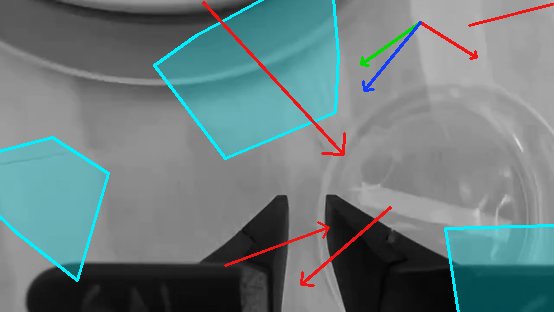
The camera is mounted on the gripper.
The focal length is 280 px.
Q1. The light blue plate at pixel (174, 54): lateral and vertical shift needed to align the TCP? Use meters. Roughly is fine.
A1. left 0.06 m; up 0.06 m

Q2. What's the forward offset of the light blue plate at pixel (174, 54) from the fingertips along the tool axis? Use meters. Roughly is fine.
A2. 0.04 m

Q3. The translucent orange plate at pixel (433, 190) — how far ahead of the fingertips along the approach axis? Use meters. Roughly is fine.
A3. 0.05 m

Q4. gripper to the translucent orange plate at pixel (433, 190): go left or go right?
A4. right

